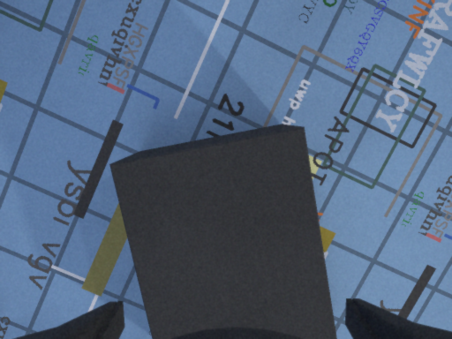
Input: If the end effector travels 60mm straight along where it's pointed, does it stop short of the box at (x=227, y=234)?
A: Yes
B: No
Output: B
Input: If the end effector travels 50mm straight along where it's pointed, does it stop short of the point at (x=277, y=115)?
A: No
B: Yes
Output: B
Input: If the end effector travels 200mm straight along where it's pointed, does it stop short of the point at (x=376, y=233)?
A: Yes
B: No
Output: B
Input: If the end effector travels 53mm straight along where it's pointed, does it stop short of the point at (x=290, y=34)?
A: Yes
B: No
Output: A
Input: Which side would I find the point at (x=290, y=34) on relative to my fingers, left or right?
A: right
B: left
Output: A
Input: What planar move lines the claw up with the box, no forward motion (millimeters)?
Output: Left by 3mm / up by 17mm.
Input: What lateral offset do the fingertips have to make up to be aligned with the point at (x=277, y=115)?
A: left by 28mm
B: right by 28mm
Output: B
